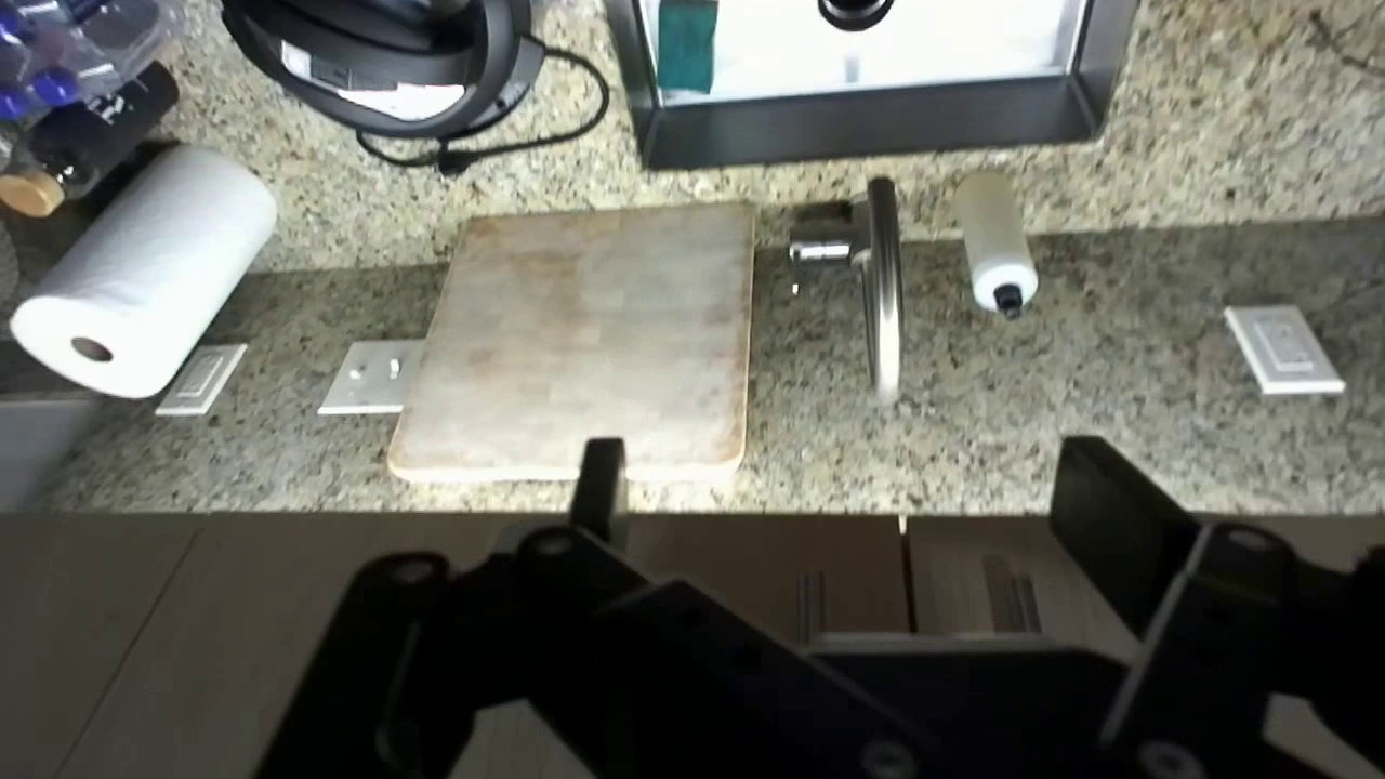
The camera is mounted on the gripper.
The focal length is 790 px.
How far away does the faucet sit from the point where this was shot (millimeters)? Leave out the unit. 651
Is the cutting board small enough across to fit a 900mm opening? yes
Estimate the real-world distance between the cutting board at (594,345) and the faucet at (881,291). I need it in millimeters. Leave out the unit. 362
